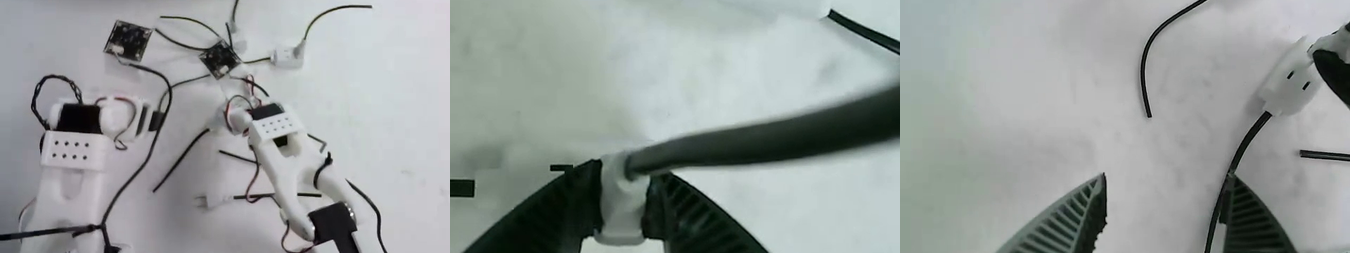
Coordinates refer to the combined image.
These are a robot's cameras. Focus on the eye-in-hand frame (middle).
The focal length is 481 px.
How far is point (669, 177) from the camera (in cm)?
12.4
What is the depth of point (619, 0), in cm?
17.6
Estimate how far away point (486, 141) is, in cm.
16.5
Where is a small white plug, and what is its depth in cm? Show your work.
Location: (620, 215)
Opposite edges: (601, 197), (645, 201)
Apparent size = sqrt((645 - 601)**2 + (201 - 197)**2) = 44 px
Real size ~ 1.2 cm
Depth = focal length * real size / apparent size = 481 * 1.2 / 44 = 13.1 cm
